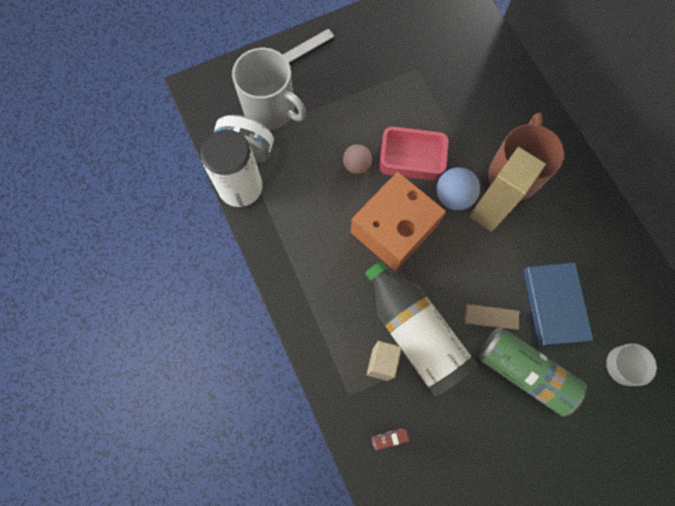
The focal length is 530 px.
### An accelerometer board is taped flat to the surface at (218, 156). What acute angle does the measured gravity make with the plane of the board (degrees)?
90

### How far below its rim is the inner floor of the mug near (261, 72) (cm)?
9

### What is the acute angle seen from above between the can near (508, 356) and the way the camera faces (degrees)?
56

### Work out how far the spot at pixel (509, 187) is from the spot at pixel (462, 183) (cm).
10

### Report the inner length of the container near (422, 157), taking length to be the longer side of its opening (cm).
9

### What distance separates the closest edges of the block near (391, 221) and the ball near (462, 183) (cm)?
2

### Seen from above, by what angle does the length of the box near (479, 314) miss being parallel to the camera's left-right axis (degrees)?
8

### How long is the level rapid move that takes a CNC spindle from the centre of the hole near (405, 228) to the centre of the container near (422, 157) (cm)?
14

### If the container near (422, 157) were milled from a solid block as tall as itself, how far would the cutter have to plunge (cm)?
2

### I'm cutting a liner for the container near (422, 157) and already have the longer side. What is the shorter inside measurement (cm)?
6

